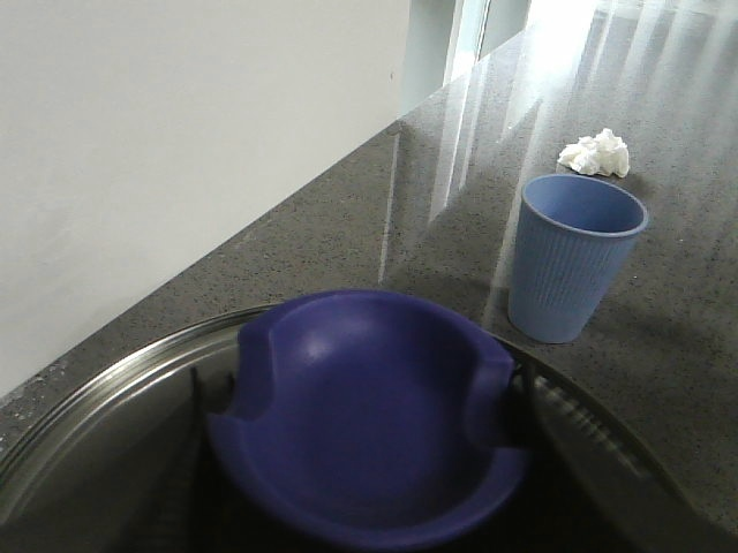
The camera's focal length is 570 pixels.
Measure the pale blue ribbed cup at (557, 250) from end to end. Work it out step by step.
True span: about 12.0 cm
Opposite edges: (513, 324), (600, 181)
Apparent span = sqrt((600 - 513)^2 + (324 - 181)^2) = 167 px
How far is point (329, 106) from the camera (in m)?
0.567
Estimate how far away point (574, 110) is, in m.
0.837
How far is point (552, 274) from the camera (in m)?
0.367
